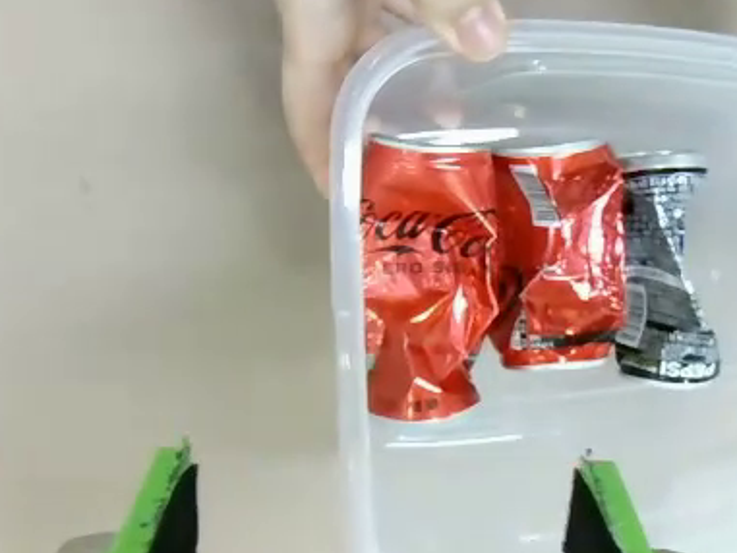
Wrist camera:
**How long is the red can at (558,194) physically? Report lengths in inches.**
3.8

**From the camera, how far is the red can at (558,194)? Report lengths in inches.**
11.1

